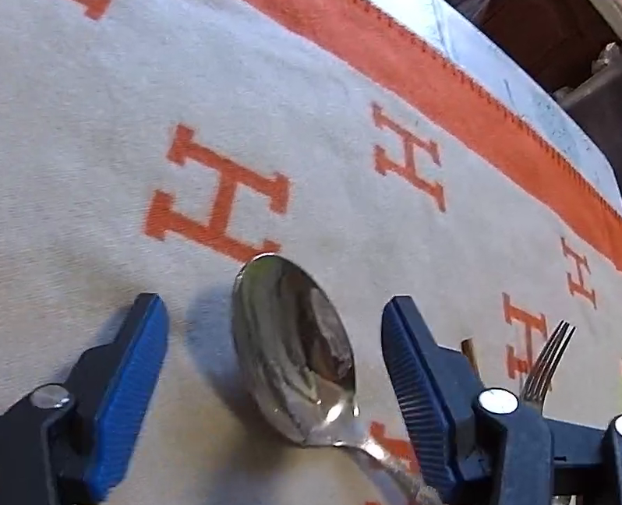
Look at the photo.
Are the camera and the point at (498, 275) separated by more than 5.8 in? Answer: yes
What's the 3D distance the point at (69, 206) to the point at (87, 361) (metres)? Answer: 0.052 m
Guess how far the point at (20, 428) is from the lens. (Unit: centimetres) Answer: 6.7 cm
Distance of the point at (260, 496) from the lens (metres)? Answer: 0.123 m
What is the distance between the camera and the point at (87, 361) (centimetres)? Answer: 8.9 cm
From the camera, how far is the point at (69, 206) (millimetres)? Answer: 120 mm
